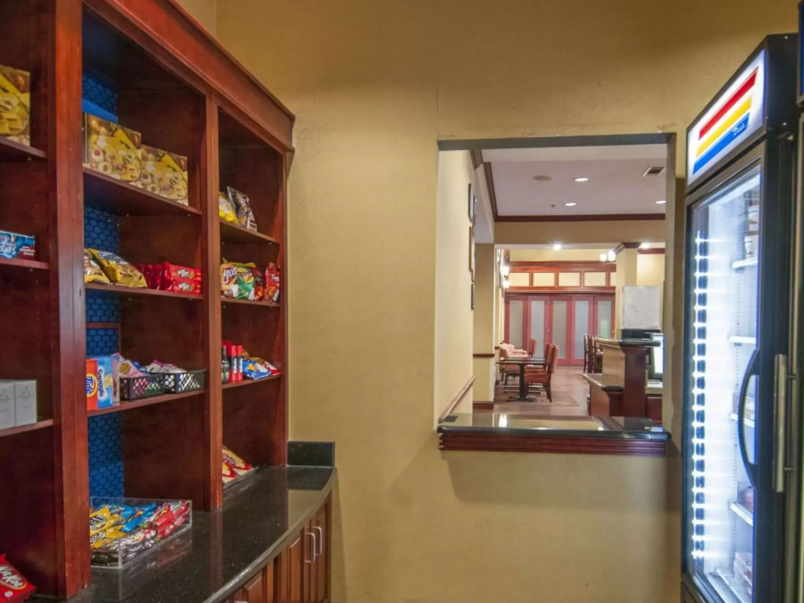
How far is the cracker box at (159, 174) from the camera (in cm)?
175.5
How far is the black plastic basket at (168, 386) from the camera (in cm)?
169.8
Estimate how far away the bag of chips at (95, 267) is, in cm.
149.3
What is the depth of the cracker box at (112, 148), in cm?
153.2
